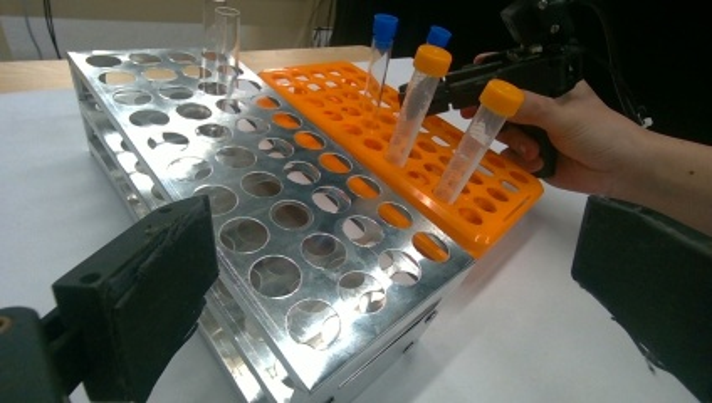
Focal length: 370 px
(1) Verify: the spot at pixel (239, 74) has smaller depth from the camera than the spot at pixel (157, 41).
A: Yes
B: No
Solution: A: Yes
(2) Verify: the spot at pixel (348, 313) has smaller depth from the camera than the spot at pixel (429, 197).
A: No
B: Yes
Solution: B: Yes
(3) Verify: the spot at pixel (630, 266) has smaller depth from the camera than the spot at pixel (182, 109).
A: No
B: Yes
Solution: B: Yes
